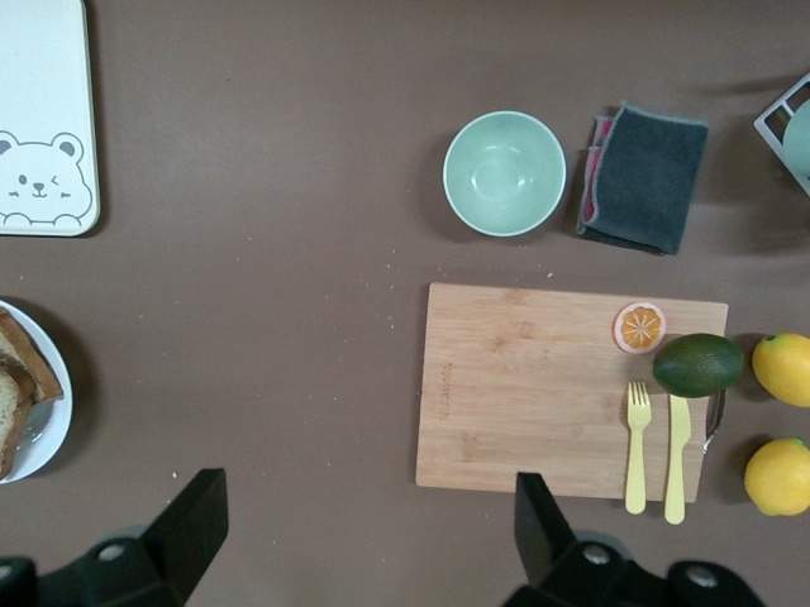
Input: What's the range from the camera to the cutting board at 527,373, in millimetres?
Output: 546 millimetres.
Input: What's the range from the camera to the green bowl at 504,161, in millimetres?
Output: 507 millimetres.
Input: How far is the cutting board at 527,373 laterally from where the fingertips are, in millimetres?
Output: Right by 147 millimetres.
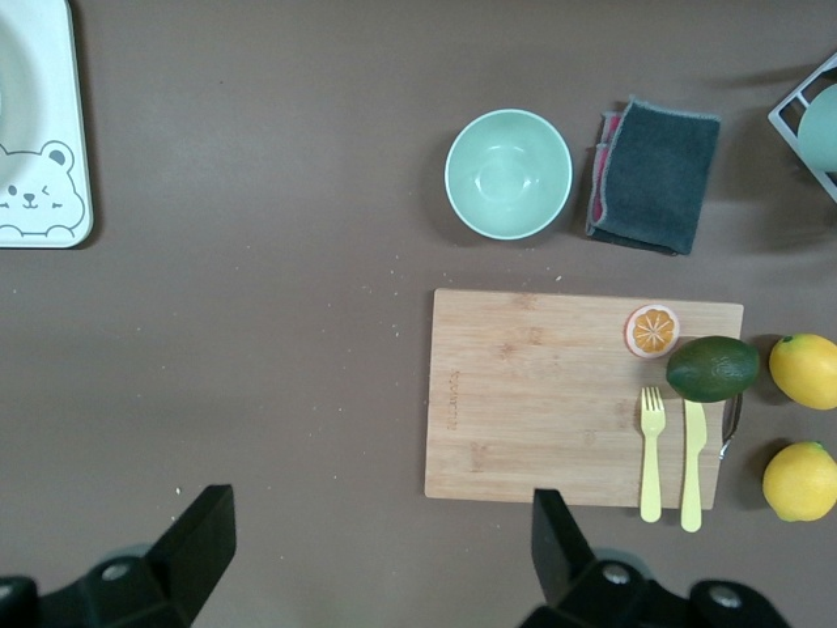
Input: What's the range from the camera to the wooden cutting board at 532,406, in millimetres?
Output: 553 millimetres.
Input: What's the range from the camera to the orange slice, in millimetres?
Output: 531 millimetres.
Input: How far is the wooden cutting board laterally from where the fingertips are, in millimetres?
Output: Right by 136 millimetres.
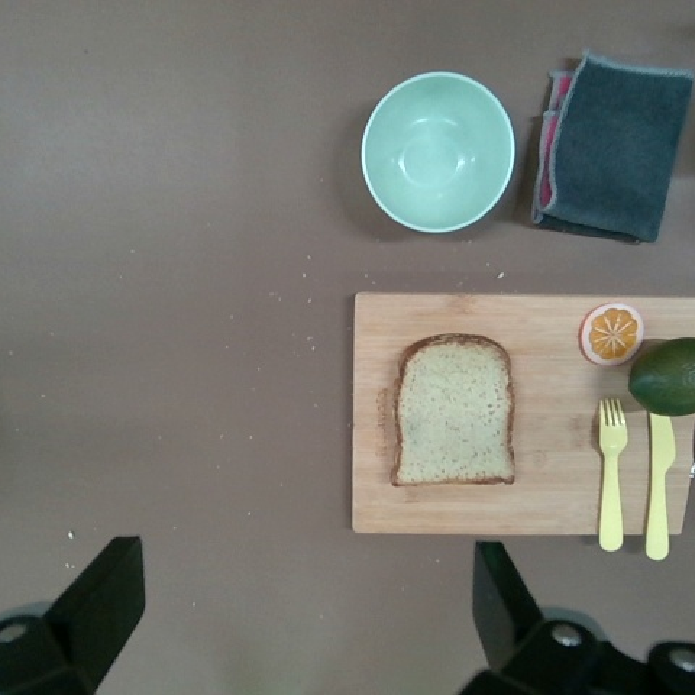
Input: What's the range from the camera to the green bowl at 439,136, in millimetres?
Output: 464 millimetres.
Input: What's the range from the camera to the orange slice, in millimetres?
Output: 500 millimetres.
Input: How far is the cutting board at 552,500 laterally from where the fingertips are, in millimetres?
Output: Right by 211 millimetres.
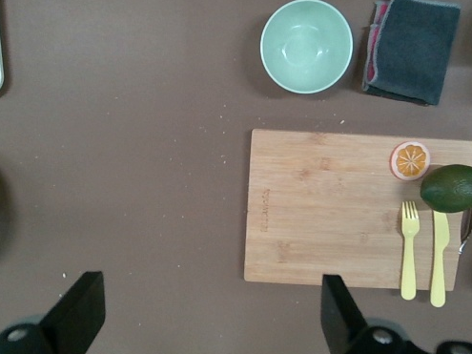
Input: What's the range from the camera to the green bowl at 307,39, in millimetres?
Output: 508 millimetres.
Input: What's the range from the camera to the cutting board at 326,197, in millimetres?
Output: 549 millimetres.
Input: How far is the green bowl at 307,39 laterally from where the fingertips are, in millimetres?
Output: Right by 106 millimetres.
